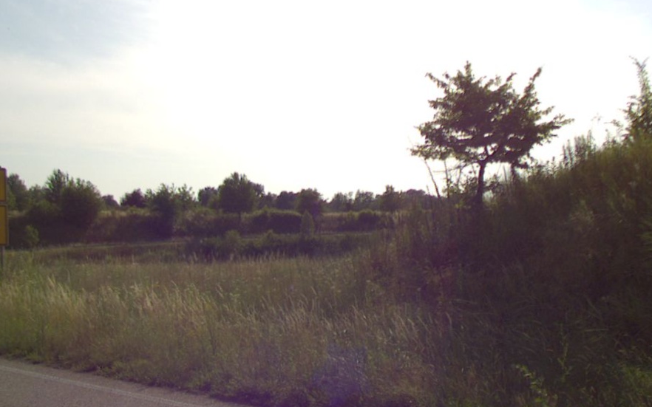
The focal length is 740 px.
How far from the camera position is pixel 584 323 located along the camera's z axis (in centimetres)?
862

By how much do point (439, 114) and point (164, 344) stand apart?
7.40 meters

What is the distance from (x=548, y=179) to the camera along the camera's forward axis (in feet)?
42.2

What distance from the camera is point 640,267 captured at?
29.8 ft

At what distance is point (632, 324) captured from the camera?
832 centimetres

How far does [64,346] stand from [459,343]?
234 inches

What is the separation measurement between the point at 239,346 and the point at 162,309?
10.5 feet

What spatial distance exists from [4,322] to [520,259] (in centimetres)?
832

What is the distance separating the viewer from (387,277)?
41.8 feet

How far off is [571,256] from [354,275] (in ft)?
12.1

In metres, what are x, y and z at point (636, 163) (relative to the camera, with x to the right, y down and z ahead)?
(4.55, -0.56, 11.08)

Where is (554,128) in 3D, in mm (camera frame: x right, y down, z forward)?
(4325, -1378, 14332)

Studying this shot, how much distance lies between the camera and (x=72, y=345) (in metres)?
10.6

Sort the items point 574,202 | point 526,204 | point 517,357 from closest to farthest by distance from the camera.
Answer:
1. point 517,357
2. point 574,202
3. point 526,204

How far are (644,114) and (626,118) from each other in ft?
1.02

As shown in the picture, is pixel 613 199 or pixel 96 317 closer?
pixel 613 199

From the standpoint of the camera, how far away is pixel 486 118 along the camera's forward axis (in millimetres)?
13897

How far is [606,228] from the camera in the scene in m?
10.0

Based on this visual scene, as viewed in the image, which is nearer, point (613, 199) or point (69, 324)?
point (613, 199)

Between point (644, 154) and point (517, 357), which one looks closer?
point (517, 357)

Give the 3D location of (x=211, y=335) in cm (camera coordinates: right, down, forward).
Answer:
(-144, 162, 914)

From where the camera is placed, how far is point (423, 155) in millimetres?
14531

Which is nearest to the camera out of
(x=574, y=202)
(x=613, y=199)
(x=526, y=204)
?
(x=613, y=199)
